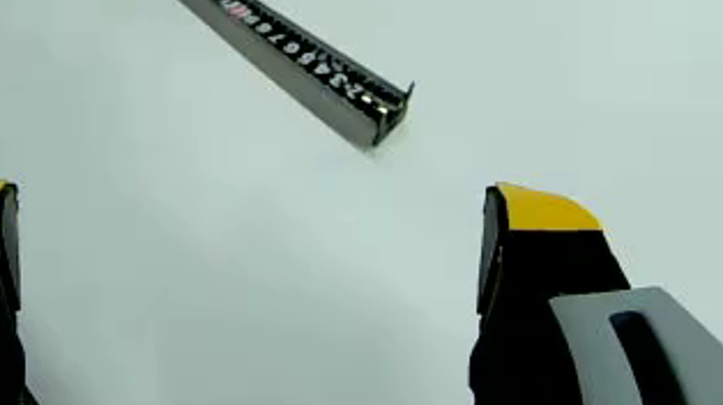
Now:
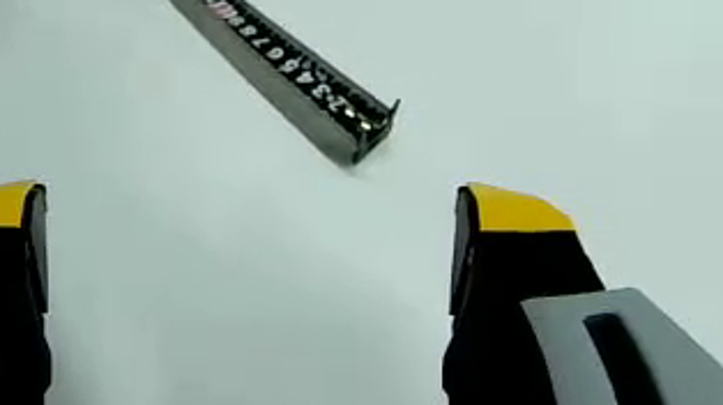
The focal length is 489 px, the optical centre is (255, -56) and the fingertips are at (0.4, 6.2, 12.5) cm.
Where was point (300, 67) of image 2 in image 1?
[316, 59]
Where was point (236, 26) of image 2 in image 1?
[251, 24]
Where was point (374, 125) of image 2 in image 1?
[391, 108]
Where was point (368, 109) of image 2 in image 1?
[384, 94]
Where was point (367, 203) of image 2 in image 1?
[380, 191]
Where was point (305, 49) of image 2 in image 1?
[319, 43]
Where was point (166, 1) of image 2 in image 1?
[180, 3]
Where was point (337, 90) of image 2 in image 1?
[353, 79]
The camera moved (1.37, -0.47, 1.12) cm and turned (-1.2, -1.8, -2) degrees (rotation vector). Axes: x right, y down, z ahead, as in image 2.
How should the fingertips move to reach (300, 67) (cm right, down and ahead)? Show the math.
Match in image 1: (316, 59)
Lens distortion: small
Corrected for the turn = (316, 59) rotated by (1.2, 1.8, 2) degrees = (327, 51)
Parallax in x = 327 - 300 = 27 px
Pixels from centre = 327 - 255 = 72 px
Depth = (focal length * move right - pixels from centre * move ahead) / parallax = (489 * 1.37 - 72 * 1.12) / 27 = (669.93 - 80.64) / 27 = 589.29 / 27 = 21.8 cm
Right of the camera = (x - centre x) * depth / focal length = (300 - 255) * 21.8 / 489 = 2.0 cm
Down from the camera = (y - centre y) * depth / focal length = (67 - (-56)) * 21.8 / 489 = 5.5 cm
From the fingertips = (right, down, depth) - fingertips = (2.0, 5.5, 21.8) - (0.4, 6.2, 12.5) = (1.6, -0.7, 9.3) cm
Between the fingers? no
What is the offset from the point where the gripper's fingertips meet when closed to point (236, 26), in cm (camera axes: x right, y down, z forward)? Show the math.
Match in image 1: (251, 24)
Lens distortion: small
Corrected for the turn = (251, 24) rotated by (1.2, 1.8, 2) degrees = (264, 14)
Parallax in x = 264 - 236 = 28 px
Pixels from centre = 264 - 255 = 9 px
Depth = (focal length * move right - pixels from centre * move ahead) / parallax = (489 * 1.37 - 9 * 1.12) / 28 = (669.93 - 10.08) / 28 = 659.85 / 28 = 23.6 cm
Right of the camera = (x - centre x) * depth / focal length = (236 - 255) * 23.6 / 489 = -0.9 cm
Down from the camera = (y - centre y) * depth / focal length = (26 - (-56)) * 23.6 / 489 = 4.0 cm
From the fingertips = (right, down, depth) - fingertips = (-0.9, 4.0, 23.6) - (0.4, 6.2, 12.5) = (-1.3, -2.2, 11.1) cm
Between the fingers? no
